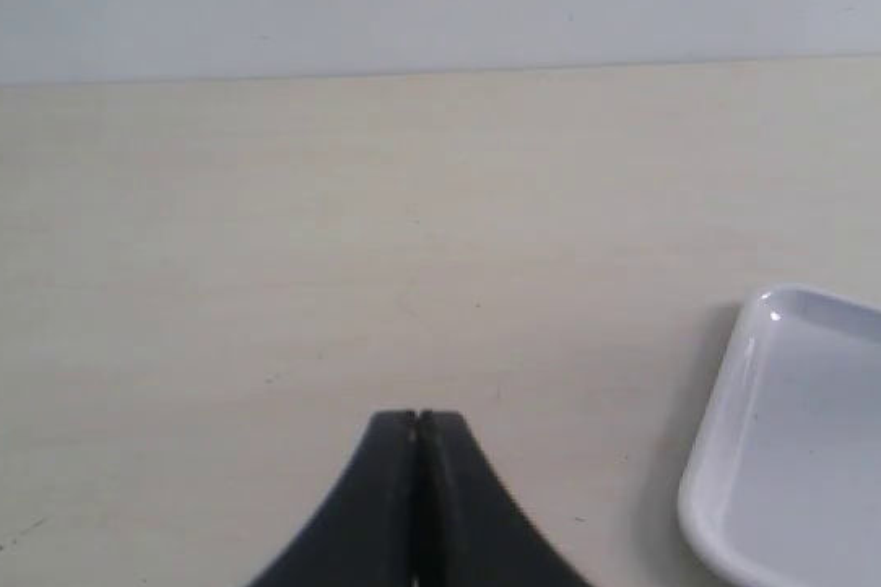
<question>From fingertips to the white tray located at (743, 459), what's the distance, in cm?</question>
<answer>I estimate 26.1 centimeters.</answer>
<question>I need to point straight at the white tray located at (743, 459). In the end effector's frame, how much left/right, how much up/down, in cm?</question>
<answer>The gripper should go 13.5 centimeters to the right and 12.5 centimeters down.</answer>
